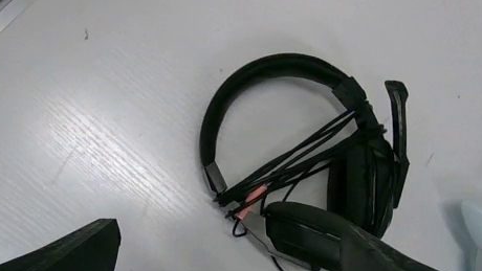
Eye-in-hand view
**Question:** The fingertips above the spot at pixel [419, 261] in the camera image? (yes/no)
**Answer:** Yes

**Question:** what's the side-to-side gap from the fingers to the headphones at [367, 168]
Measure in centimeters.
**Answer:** 10.4 right

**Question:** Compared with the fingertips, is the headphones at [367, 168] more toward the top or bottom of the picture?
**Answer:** Top

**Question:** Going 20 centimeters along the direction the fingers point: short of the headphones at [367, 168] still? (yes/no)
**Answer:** No

